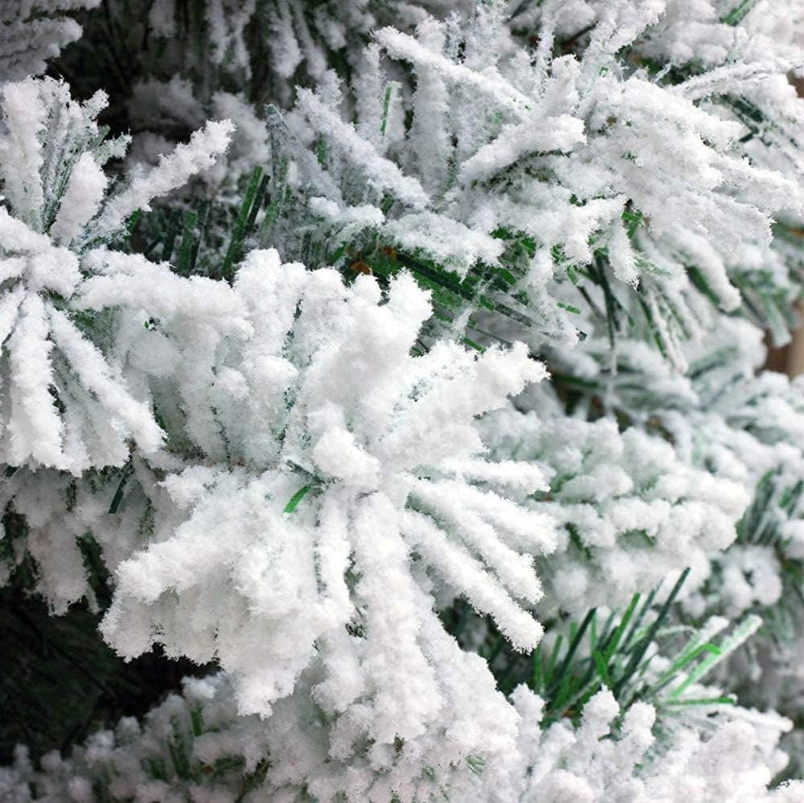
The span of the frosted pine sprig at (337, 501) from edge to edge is 0.080 metres.
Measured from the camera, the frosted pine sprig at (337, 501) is 0.240 metres away.
